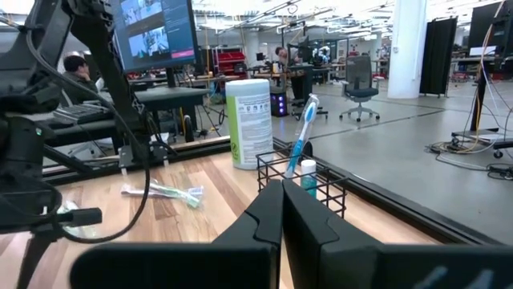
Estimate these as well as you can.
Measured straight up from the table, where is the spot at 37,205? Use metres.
Approximately 0.130m
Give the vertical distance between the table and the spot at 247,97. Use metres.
Approximately 0.175m
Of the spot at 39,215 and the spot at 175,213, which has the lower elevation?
The spot at 175,213
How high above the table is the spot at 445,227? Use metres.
Approximately 0.018m
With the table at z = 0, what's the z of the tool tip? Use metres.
Approximately 0.210m
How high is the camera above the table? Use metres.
Approximately 0.263m
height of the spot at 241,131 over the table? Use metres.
Approximately 0.096m
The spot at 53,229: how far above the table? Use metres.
Approximately 0.086m
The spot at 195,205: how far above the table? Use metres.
Approximately 0.000m
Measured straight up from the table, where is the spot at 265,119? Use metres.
Approximately 0.118m
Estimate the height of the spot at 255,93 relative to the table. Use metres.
Approximately 0.183m
